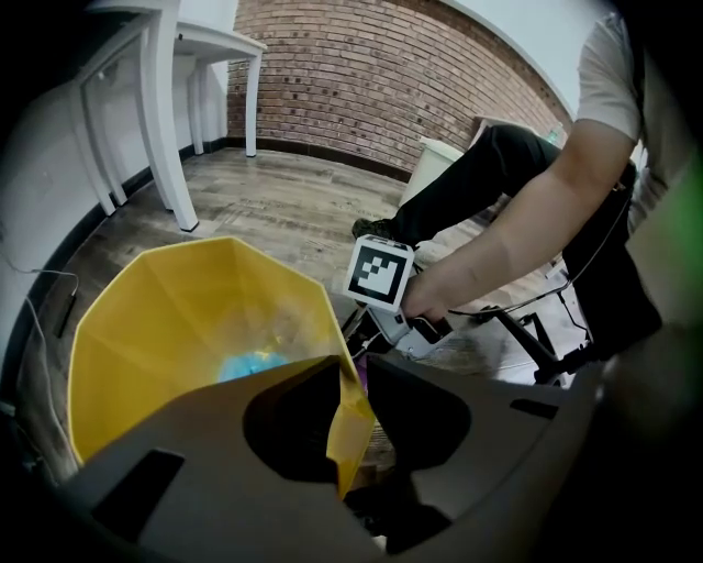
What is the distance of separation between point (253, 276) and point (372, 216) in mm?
728

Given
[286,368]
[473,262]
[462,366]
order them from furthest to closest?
1. [462,366]
2. [473,262]
3. [286,368]

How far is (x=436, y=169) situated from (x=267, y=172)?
2.994ft

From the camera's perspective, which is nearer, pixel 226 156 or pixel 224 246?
pixel 224 246

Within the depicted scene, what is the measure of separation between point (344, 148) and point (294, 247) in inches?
42.16

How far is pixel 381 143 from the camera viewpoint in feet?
3.440

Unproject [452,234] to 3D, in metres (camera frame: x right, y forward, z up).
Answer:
(0.637, 0.940, 0.270)

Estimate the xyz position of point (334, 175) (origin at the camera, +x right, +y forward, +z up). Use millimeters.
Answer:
(-109, 981, 666)

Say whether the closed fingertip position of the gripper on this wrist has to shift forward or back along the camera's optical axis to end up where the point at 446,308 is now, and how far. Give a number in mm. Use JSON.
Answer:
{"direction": "forward", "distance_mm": 82}

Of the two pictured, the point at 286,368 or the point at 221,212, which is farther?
the point at 221,212

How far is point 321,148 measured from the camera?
3.573 ft

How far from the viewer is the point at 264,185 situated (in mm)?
724

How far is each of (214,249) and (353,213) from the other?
0.686m

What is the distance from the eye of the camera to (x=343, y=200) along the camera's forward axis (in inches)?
31.23

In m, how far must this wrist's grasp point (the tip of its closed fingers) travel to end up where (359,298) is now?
0.074

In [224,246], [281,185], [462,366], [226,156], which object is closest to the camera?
[224,246]

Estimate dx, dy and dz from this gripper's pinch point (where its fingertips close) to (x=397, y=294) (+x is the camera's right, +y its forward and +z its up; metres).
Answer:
(0.040, 0.060, 0.036)

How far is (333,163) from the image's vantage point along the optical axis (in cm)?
113.6

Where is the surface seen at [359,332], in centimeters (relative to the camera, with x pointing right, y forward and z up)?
(1.1, 20.2, -6.9)

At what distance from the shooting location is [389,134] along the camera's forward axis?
991 mm

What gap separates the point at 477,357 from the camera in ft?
1.461

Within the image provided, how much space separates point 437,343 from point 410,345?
36mm

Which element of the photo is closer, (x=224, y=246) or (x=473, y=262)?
(x=224, y=246)

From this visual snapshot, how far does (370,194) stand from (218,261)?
3.185 feet

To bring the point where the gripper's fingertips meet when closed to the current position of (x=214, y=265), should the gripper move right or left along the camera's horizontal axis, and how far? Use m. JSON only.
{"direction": "left", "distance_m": 0.131}

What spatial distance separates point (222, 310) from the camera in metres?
0.145

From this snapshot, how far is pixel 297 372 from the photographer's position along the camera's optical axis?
67 millimetres
